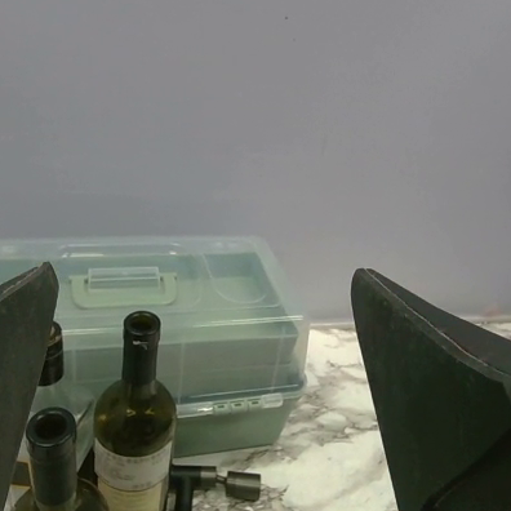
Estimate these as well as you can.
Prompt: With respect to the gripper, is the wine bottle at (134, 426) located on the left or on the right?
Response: left

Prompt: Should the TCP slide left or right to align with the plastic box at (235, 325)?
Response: right

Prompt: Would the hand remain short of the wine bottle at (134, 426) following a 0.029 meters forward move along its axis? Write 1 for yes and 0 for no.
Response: 1

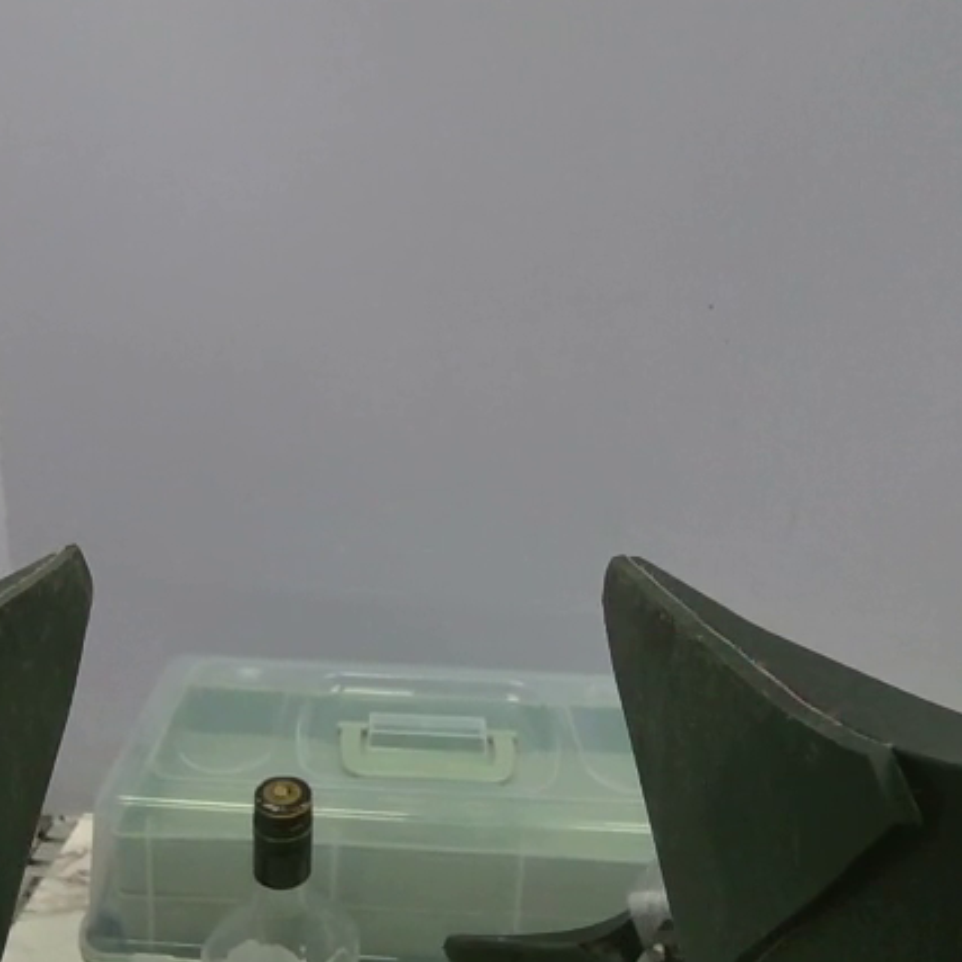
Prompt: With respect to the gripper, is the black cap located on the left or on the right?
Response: left

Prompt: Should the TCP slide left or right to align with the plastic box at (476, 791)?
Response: right

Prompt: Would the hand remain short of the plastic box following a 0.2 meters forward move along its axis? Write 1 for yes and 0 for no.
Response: 0

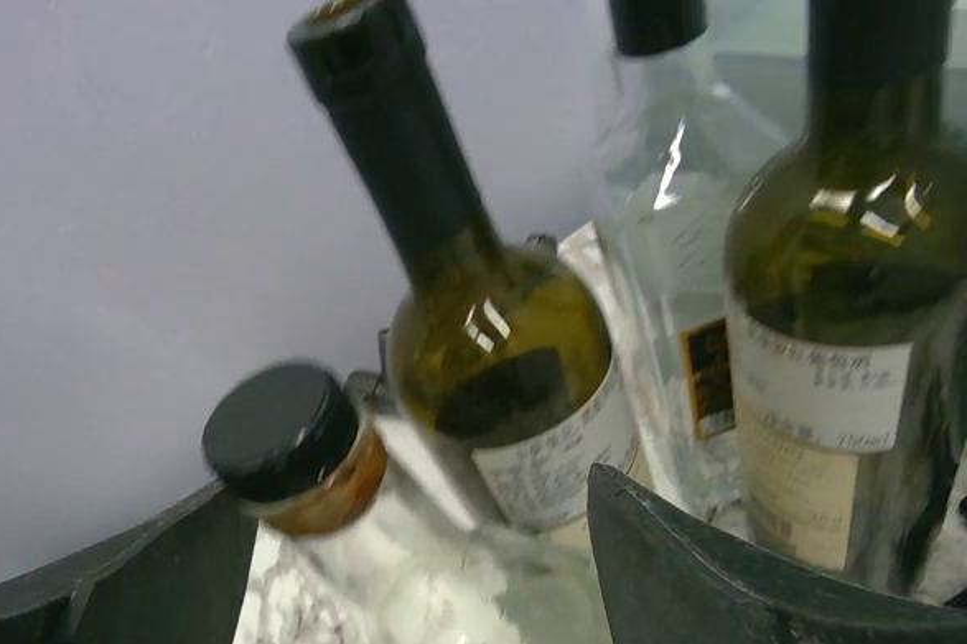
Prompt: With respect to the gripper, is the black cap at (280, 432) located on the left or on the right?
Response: left

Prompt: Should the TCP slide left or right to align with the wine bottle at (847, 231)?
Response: right

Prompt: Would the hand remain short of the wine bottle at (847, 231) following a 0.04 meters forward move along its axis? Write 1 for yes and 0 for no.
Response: 1

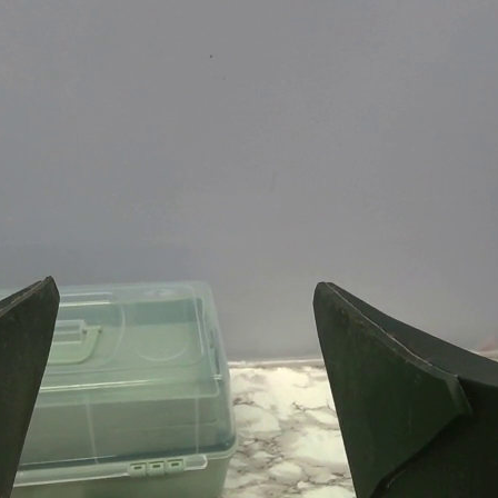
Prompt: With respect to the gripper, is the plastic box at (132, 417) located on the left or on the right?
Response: left

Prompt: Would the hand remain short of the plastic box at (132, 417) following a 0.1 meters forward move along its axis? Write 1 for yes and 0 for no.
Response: 0

